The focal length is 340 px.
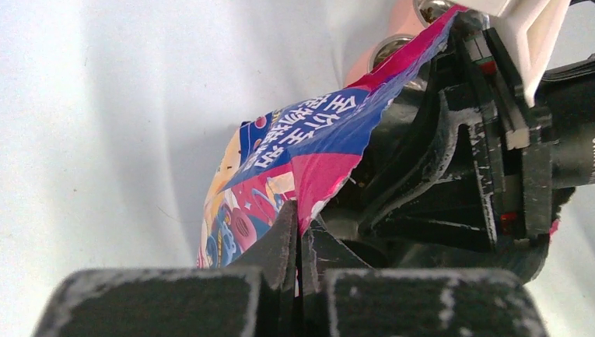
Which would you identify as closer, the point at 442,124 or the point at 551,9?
the point at 551,9

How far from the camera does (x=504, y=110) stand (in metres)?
0.126

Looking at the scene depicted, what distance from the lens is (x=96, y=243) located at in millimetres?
379

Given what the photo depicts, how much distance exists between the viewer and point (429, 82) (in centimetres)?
17.1

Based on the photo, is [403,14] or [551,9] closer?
[551,9]

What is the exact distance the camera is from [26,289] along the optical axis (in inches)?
14.02

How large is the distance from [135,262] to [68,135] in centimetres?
17.5

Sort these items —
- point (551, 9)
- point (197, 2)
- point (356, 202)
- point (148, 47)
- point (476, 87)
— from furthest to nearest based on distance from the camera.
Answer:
point (197, 2)
point (148, 47)
point (356, 202)
point (476, 87)
point (551, 9)

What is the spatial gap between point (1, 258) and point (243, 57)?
367 millimetres

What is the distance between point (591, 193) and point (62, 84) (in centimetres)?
78.6

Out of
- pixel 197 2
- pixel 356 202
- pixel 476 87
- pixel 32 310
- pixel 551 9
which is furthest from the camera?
pixel 197 2

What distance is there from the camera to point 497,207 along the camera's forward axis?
15.7 cm

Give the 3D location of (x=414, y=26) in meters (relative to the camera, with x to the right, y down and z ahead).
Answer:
(0.170, -0.206, 0.481)

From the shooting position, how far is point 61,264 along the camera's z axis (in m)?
0.368

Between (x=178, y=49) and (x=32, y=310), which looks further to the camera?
(x=178, y=49)

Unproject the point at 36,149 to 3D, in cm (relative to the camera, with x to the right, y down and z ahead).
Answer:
(-30.6, -2.3, 39.5)

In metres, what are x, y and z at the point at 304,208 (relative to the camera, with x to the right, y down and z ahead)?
(0.003, 0.014, 0.118)

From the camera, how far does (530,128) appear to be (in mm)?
117

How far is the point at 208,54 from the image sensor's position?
0.468 meters

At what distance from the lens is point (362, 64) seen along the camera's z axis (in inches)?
18.46

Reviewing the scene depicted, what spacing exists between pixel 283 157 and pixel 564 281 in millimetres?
526

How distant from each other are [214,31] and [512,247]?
453mm

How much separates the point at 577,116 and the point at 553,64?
584 mm
